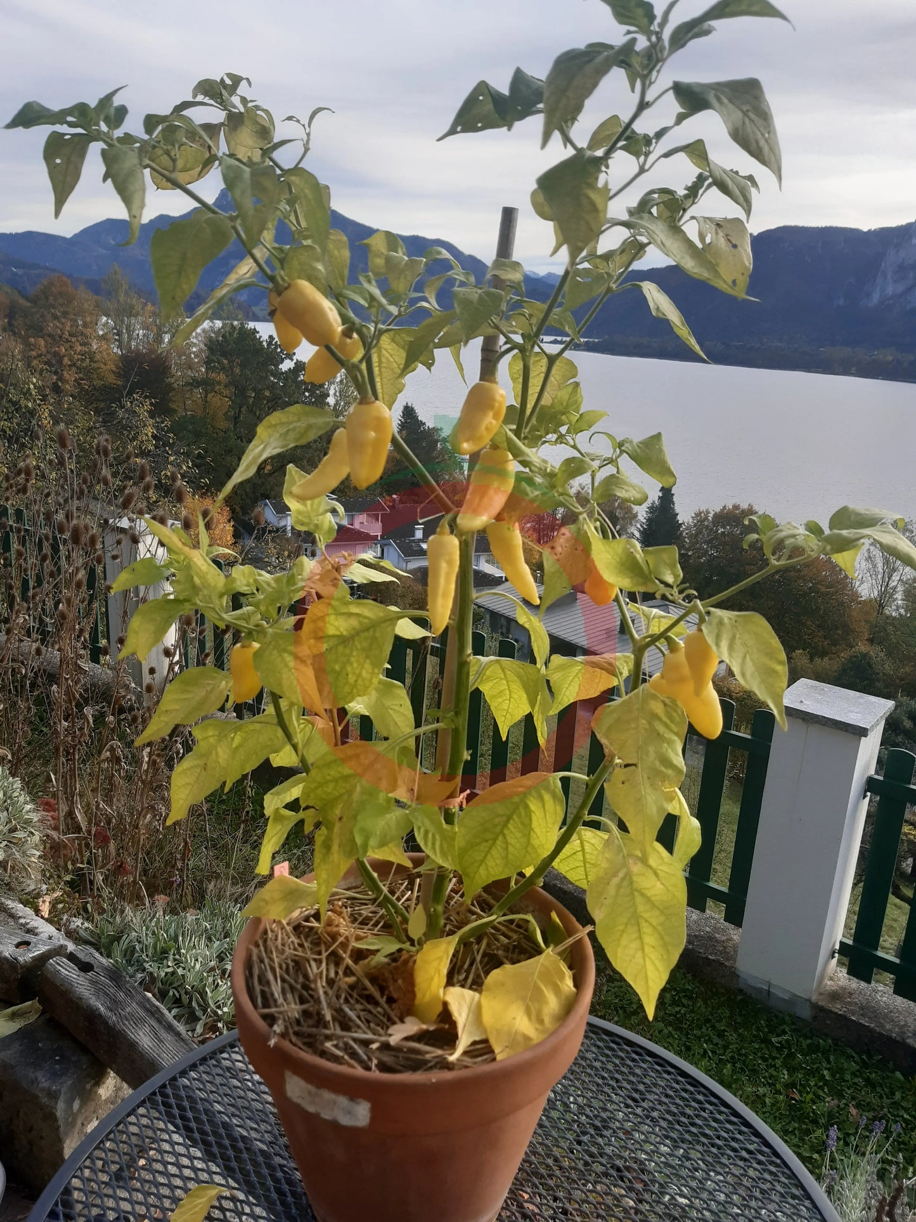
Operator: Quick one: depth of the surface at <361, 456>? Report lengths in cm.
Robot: 67.8 cm
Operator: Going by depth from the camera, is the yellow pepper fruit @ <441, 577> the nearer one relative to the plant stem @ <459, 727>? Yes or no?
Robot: Yes
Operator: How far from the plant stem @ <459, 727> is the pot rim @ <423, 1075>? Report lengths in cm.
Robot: 24.7 cm
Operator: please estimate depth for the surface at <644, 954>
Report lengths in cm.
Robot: 75.6 cm
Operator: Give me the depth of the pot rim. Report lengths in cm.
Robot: 75.7 cm
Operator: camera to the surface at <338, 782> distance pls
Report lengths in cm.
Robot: 76.1 cm
